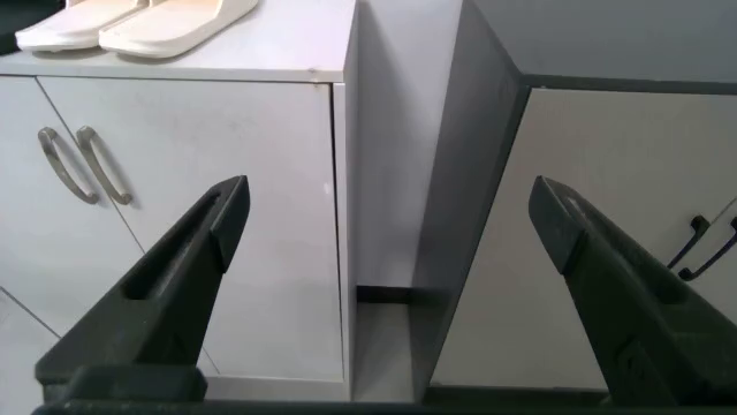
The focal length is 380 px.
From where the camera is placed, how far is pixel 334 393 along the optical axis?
76.5cm

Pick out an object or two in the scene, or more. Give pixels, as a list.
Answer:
- cream slippers (137, 23)
- handles (99, 167)
